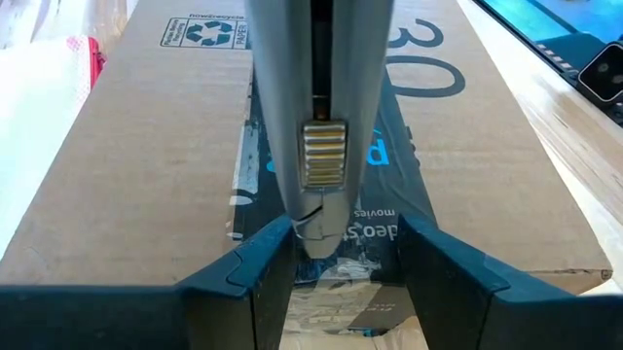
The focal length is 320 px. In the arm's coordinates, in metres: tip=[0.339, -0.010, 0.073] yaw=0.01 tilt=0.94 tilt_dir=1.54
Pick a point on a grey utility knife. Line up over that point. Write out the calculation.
Grey utility knife: at (321, 116)
Where the gripper would land: (343, 232)
Error right in the picture ≈ -0.011 m
Error up in the picture ≈ 0.000 m
Picture right, in the arm's axes = (cos(yaw), sin(yaw)) = (cos(0.01), sin(0.01)) = (1.000, 0.010)
Picture up, in the arm's axes = (-sin(yaw), cos(yaw)) = (-0.010, 1.000)
Move = error right × picture right + error up × picture up = -0.011 × (1.000, 0.010) + 0.000 × (-0.010, 1.000) = (-0.011, 0.000) m
Target = tip + move = (0.339, -0.010) + (-0.011, 0.000) = (0.328, -0.010) m
Distance to move = √((-0.011)² + 0.000²) = 0.011 m
Lined up already (within 0.02 m)? 0.011 < 0.02, so yes
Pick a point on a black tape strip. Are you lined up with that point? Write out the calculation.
Black tape strip: at (390, 194)
Where the gripper would land: (343, 232)
Error right in the picture ≈ 0.019 m
Error up in the picture ≈ 0.016 m
Picture right, in the arm's axes = (cos(yaw), sin(yaw)) = (cos(0.01), sin(0.01)) = (1.000, 0.010)
Picture up, in the arm's axes = (-sin(yaw), cos(yaw)) = (-0.010, 1.000)
Move = error right × picture right + error up × picture up = 0.019 × (1.000, 0.010) + 0.016 × (-0.010, 1.000) = (0.019, 0.016) m
Target = tip + move = (0.339, -0.010) + (0.019, 0.016) = (0.358, 0.006) m
Distance to move = √(0.019² + 0.016²) = 0.025 m
Lined up (within 0.02 m)? 0.025 ≥ 0.02, so no
